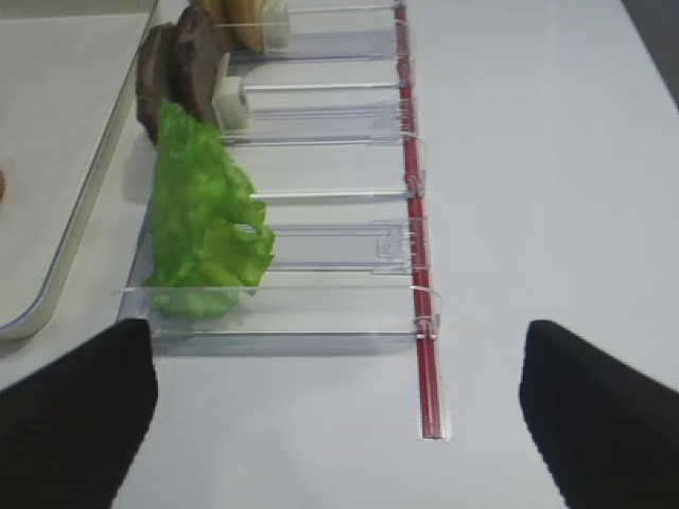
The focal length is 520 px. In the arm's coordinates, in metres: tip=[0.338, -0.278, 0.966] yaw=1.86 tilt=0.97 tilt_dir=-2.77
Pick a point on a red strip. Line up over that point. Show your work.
Red strip: at (430, 400)
Where the gripper would land: (377, 490)
Gap right in the picture ≈ 0.031 m
Gap up in the picture ≈ 0.043 m
Picture right, in the arm's axes = (cos(yaw), sin(yaw)) = (cos(1.86), sin(1.86)) = (-0.285, 0.958)
Picture up, in the arm's axes = (-sin(yaw), cos(yaw)) = (-0.958, -0.285)
Move = gap right × picture right + gap up × picture up = 0.031 × (-0.285, 0.958) + 0.043 × (-0.958, -0.285) = (-0.050, 0.017) m
Goal = tip + move = (0.338, -0.278) + (-0.050, 0.017) = (0.288, -0.261) m
Length of the move = √((-0.050)² + 0.017²) = 0.053 m
Already lined up (within 0.02 m)? 0.053 ≥ 0.02, so no
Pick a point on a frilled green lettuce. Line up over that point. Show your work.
Frilled green lettuce: at (213, 241)
Where the gripper would land: (377, 490)
Gap right in the picture ≈ -0.083 m
Gap up in the picture ≈ 0.118 m
Picture right, in the arm's axes = (cos(yaw), sin(yaw)) = (cos(1.86), sin(1.86)) = (-0.285, 0.958)
Picture up, in the arm's axes = (-sin(yaw), cos(yaw)) = (-0.958, -0.285)
Move = gap right × picture right + gap up × picture up = -0.083 × (-0.285, 0.958) + 0.118 × (-0.958, -0.285) = (-0.089, -0.113) m
Goal = tip + move = (0.338, -0.278) + (-0.089, -0.113) = (0.249, -0.391) m
Length of the move = √((-0.089)² + (-0.113)²) = 0.144 m
Already lined up (within 0.02 m)? 0.144 ≥ 0.02, so no
